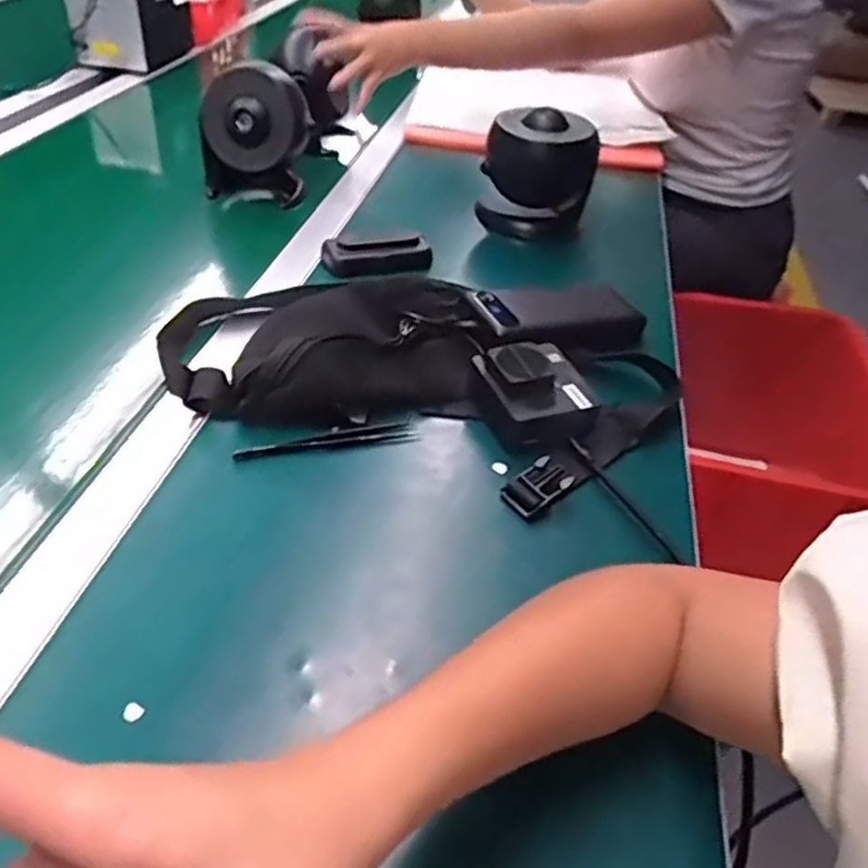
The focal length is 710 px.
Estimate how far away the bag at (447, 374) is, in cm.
57.0
